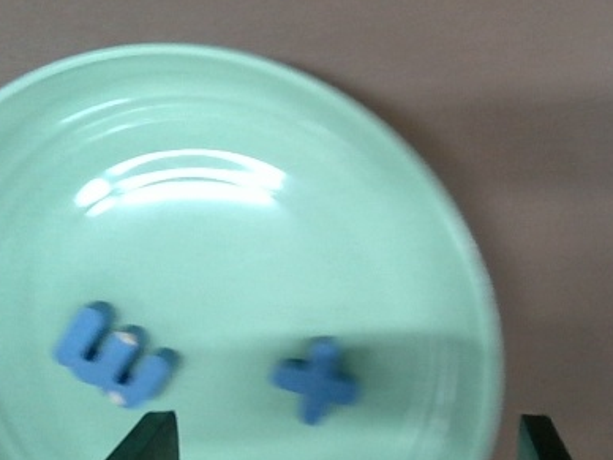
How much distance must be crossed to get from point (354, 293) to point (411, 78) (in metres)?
0.074

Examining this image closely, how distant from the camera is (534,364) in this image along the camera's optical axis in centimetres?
20.4

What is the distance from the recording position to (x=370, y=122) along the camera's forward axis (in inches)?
6.91

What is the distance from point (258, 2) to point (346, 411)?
141 millimetres

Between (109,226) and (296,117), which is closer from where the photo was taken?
(296,117)

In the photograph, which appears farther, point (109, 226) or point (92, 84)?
point (109, 226)

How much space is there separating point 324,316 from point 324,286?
10mm

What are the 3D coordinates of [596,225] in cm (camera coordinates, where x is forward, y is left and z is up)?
(19.4, -9.7, 0.2)

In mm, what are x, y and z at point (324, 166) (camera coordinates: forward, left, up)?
(198, -6, 20)

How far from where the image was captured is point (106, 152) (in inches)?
8.34

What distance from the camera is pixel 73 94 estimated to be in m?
0.199

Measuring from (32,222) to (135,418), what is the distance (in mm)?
77

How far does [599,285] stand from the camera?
0.197 m

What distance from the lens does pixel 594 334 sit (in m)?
0.199

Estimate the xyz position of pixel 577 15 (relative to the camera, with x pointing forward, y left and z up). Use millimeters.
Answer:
(185, -87, 69)

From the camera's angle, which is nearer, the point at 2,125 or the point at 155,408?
the point at 2,125

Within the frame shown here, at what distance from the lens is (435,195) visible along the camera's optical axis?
0.580 feet

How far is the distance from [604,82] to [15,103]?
0.606 ft

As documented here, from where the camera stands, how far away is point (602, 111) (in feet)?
0.618

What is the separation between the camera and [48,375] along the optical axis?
0.230 metres

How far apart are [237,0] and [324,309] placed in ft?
0.348
